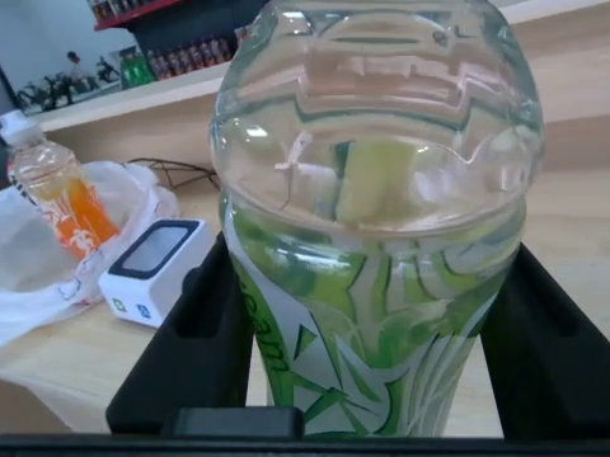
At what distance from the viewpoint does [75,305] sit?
1.760 feet

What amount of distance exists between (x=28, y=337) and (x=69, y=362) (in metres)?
0.113

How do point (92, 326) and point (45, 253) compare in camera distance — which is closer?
point (92, 326)

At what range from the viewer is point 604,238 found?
13.49 inches

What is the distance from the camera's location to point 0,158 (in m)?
0.958

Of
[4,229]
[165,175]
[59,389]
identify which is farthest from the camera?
[165,175]

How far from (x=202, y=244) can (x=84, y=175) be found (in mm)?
222

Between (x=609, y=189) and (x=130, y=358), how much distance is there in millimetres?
506

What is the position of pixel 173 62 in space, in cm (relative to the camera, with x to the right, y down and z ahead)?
(-68.1, -86.7, 224.6)

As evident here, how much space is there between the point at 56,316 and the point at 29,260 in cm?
22.3

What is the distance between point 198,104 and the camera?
2.647ft

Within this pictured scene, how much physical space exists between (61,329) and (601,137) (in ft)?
2.222

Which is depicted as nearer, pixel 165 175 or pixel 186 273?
pixel 186 273

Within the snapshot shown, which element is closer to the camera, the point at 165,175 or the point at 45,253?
the point at 45,253

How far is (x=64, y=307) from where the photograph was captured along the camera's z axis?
1.720 feet

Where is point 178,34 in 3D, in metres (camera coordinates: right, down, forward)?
(-0.670, -1.037, 2.294)

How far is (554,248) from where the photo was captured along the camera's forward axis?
0.356 metres

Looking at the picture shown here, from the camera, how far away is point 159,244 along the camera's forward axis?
48.0 centimetres

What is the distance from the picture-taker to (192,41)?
2.310m

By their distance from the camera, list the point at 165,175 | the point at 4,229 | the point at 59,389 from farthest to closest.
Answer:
the point at 165,175
the point at 4,229
the point at 59,389

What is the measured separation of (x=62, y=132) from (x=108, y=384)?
2.702 ft

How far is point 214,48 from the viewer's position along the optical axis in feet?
7.258

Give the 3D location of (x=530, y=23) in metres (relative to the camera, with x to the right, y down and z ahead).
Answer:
(0.272, -0.248, 0.487)
